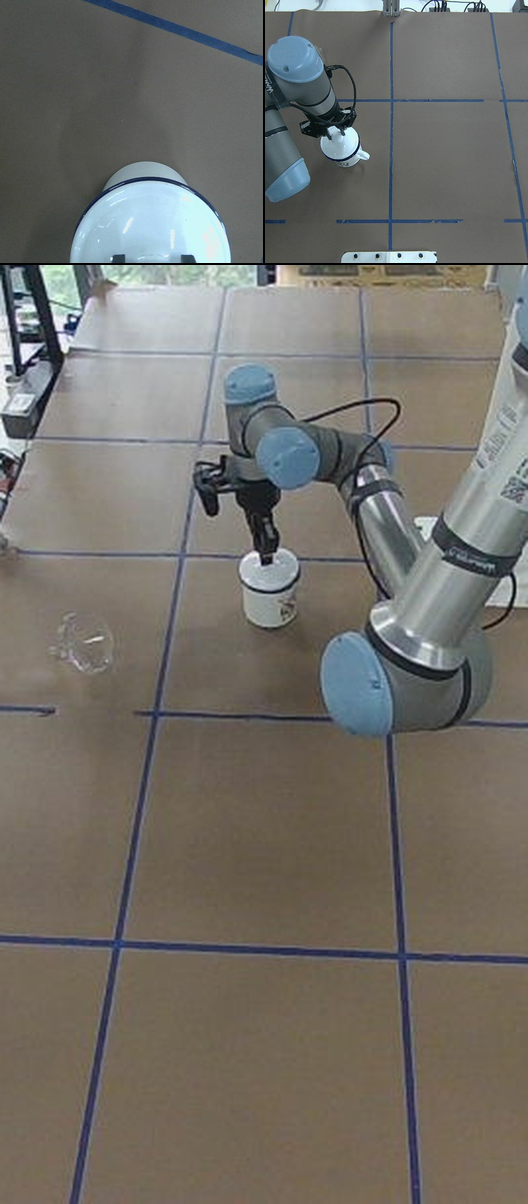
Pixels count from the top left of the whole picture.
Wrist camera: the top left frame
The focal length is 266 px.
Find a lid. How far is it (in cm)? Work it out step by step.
Pixel: (151, 228)
Opposite edges: (80, 221), (220, 221)
Apparent size = 220 - 80 = 140 px
True size ~ 9.6 cm
Depth = focal length * true size / apparent size = 266 * 9.6 / 140 = 18.2 cm
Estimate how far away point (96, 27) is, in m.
0.272
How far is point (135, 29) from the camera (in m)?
0.272
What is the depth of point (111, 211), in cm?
17.6
